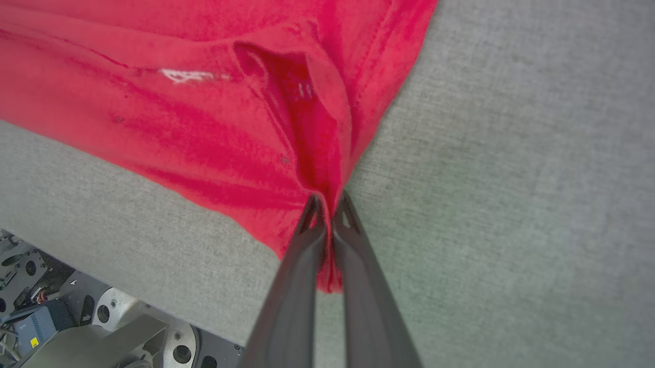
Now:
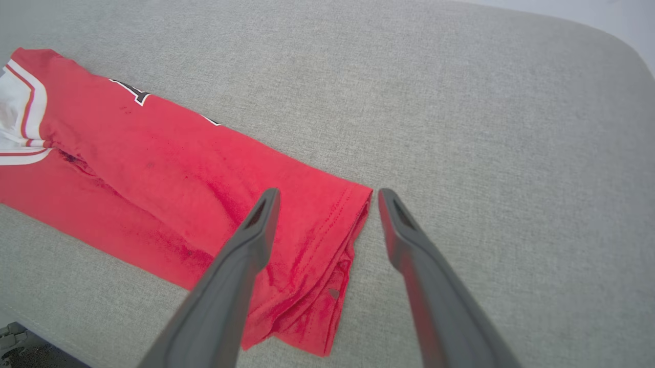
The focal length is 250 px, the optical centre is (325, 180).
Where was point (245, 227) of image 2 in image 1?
on the gripper
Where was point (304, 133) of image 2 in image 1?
out of view
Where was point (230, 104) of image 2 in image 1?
out of view
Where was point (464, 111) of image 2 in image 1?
out of view
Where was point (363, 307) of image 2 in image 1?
[410, 203]
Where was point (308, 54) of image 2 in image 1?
out of view
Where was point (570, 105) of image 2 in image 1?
out of view
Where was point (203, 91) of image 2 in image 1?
out of view
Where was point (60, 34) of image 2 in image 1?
out of view
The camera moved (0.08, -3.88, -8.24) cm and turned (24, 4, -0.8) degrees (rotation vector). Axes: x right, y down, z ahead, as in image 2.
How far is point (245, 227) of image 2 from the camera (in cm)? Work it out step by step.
In image 1: it moves with the camera, so can't triangulate
Depth ~ 8.4 cm
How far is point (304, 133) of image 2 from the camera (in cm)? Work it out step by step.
In image 1: out of view, so can't triangulate
Depth ~ 22.4 cm
